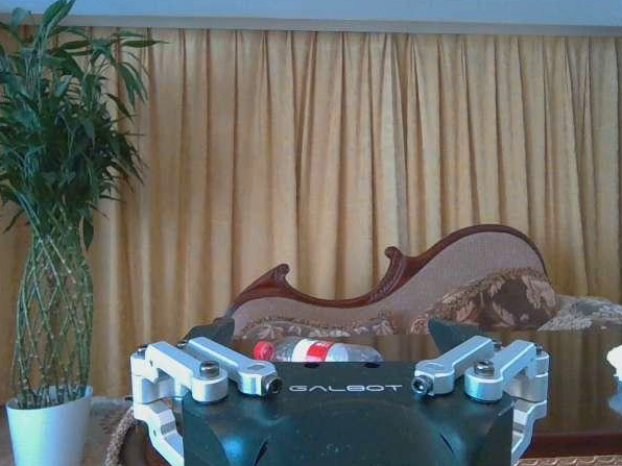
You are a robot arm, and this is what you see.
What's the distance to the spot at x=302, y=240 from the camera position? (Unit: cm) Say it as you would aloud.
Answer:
two hundred sixty centimetres
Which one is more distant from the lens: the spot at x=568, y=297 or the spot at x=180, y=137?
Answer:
the spot at x=180, y=137
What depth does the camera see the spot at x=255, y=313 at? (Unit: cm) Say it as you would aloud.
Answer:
one hundred ninety-five centimetres
